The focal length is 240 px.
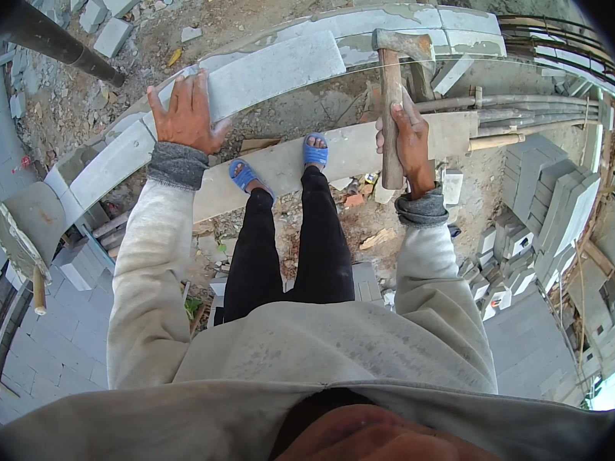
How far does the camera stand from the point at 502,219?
184.3 cm

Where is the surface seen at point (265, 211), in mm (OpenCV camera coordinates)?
(-171, -77, 954)

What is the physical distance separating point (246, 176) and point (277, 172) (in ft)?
0.484

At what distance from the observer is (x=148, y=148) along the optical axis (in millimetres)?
311

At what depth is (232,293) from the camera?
586mm

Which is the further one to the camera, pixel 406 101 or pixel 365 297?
pixel 365 297

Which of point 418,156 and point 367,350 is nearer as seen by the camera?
point 367,350

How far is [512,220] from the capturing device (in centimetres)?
172.2

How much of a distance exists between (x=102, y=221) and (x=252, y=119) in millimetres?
1495

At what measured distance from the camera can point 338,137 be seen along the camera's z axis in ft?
3.411

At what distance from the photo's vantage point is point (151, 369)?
0.179 metres

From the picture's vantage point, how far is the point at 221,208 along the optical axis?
1202mm

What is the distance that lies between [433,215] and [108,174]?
589 mm

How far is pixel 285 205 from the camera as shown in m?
1.669

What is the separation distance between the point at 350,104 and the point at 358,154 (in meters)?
0.405

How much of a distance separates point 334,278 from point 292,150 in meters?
0.701

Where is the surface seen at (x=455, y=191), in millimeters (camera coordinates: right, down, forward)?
(1169, -314, 1579)

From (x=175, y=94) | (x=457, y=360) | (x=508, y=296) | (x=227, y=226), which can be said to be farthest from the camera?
(x=508, y=296)

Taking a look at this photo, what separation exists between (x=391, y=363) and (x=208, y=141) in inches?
14.40

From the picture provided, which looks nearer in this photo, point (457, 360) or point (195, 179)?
point (457, 360)

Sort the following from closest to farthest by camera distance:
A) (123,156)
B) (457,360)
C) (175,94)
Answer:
(457,360)
(175,94)
(123,156)

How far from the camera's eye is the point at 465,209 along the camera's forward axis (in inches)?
70.34

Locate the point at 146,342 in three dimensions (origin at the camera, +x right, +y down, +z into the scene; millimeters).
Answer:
(-182, 127, 200)
